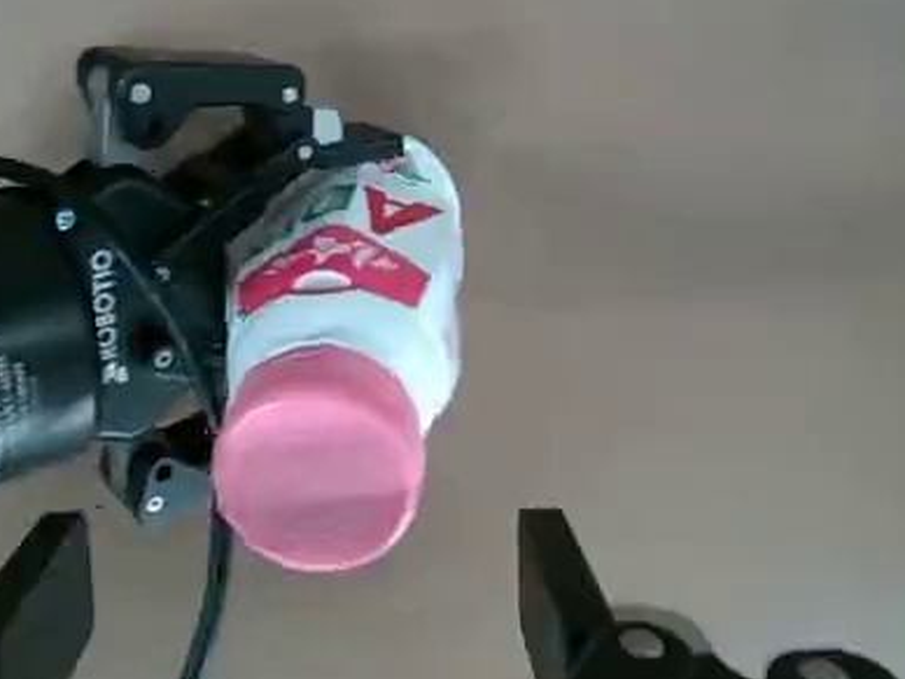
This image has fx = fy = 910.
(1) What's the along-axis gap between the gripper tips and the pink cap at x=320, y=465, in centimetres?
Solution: 1.3 cm.
